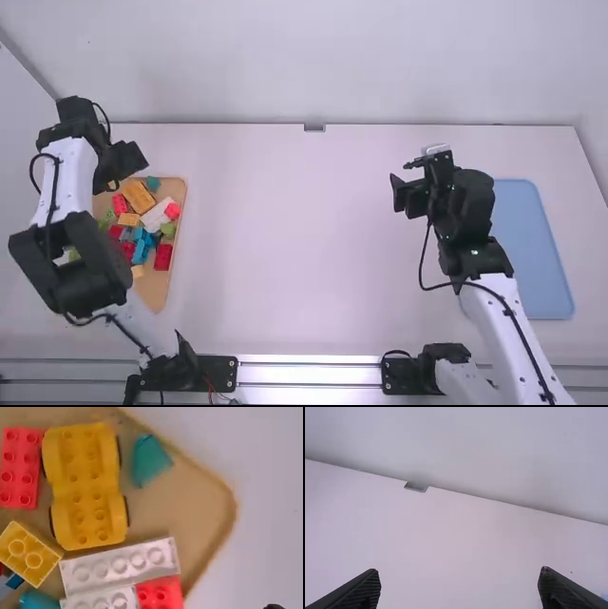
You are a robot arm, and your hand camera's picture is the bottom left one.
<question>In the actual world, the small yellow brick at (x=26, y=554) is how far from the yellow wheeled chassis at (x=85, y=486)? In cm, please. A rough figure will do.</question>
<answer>7 cm</answer>
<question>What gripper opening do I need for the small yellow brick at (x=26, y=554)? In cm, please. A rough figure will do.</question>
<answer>5 cm</answer>
